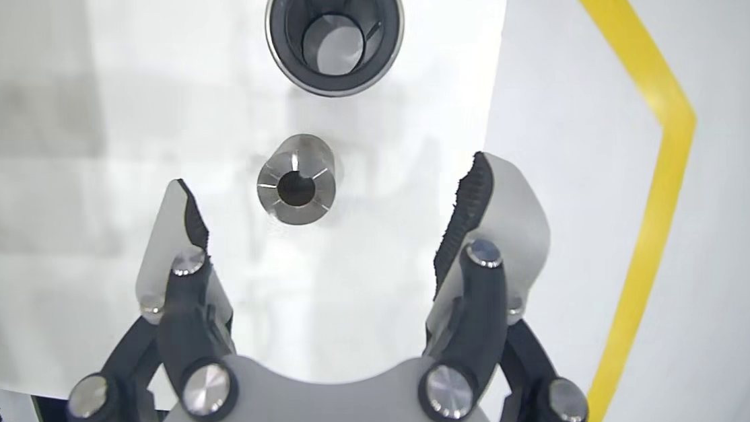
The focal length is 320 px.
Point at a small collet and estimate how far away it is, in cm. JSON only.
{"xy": [293, 189], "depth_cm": 15.4}
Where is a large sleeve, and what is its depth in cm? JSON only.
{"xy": [335, 23], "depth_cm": 17.8}
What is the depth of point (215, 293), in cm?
8.4
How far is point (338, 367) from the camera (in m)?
0.24
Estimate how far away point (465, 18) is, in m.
0.18
